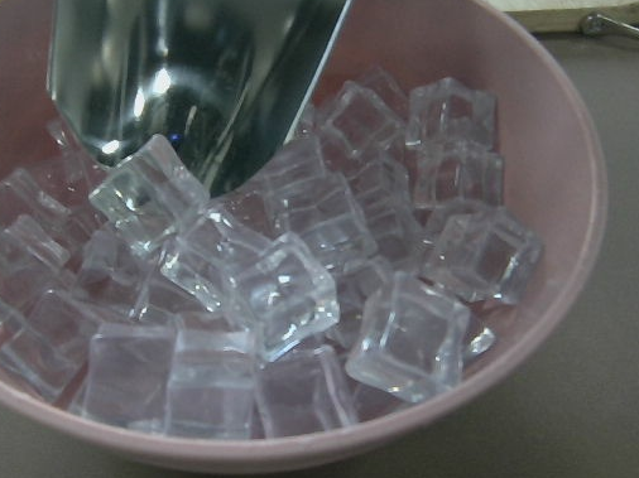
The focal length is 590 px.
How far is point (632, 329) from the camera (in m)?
0.239
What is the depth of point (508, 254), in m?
0.180
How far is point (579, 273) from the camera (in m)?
0.148
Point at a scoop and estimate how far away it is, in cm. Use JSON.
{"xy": [195, 34], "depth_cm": 19.7}
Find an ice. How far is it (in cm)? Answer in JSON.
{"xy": [411, 315], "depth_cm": 16.9}
